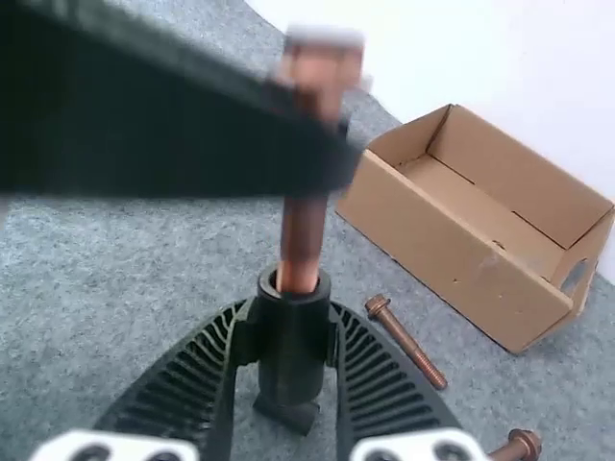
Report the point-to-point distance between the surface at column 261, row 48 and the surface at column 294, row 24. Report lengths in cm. 7.9
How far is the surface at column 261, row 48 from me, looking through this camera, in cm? 55.7
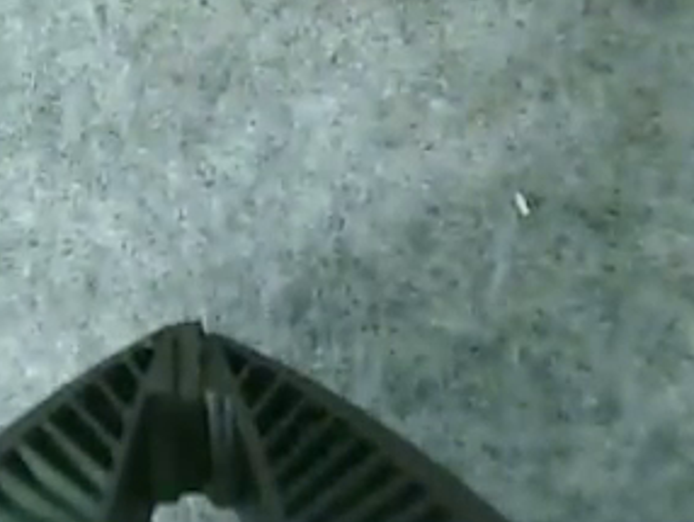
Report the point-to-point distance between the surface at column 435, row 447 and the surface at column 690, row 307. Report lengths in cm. 4.2
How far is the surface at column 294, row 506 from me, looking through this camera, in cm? 9.9
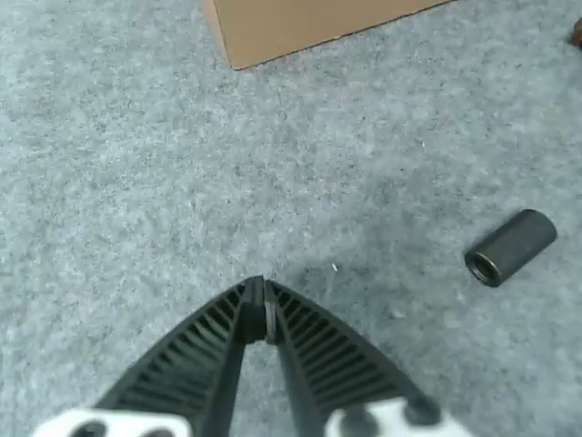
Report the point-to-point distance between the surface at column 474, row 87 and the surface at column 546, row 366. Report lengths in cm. 14.6
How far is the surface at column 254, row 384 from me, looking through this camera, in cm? 16.5
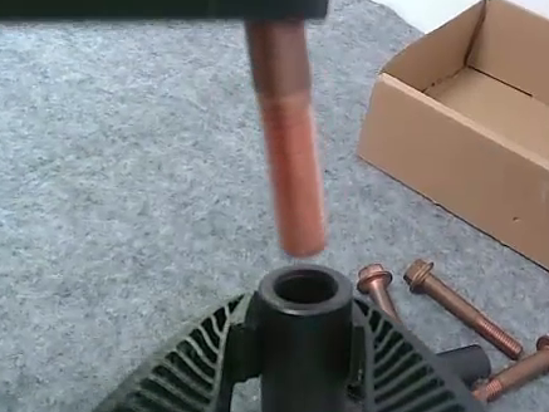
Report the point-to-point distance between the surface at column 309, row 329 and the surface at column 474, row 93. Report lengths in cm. 40.1
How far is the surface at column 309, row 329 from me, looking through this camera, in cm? 11.8
